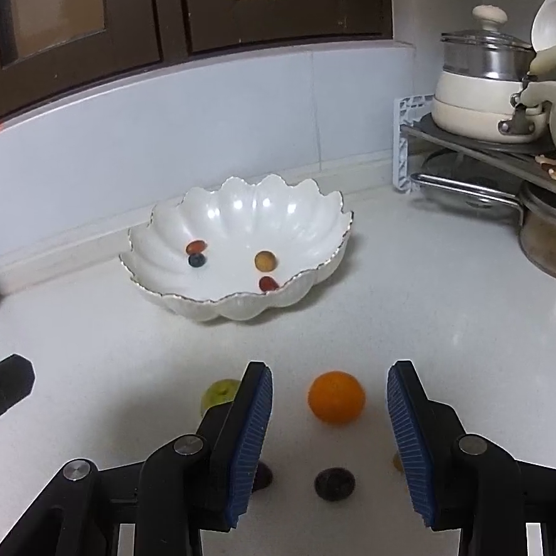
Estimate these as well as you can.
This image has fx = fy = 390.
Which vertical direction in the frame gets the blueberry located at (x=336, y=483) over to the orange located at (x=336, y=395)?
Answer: up
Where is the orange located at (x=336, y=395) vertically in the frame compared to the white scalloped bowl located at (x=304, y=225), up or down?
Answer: down
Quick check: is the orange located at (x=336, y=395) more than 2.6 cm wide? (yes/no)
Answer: yes
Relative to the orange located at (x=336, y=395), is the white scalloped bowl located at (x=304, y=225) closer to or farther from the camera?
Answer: farther
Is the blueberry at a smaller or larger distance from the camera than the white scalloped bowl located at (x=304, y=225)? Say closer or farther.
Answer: closer
